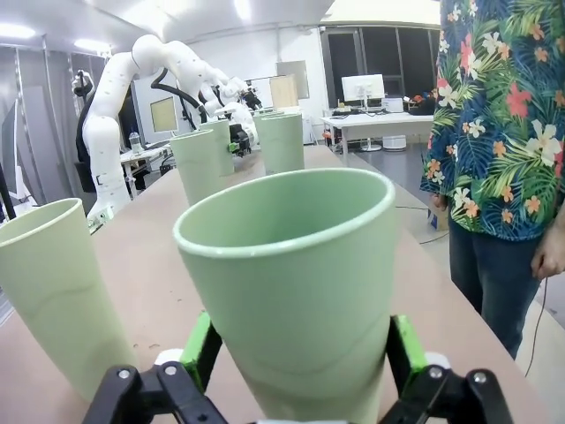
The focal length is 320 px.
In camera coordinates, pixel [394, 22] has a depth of 540 cm.
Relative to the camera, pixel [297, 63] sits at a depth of 569 cm.
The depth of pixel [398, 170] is 398 cm.
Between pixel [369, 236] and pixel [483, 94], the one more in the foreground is pixel [369, 236].
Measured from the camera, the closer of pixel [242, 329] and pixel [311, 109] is pixel [242, 329].
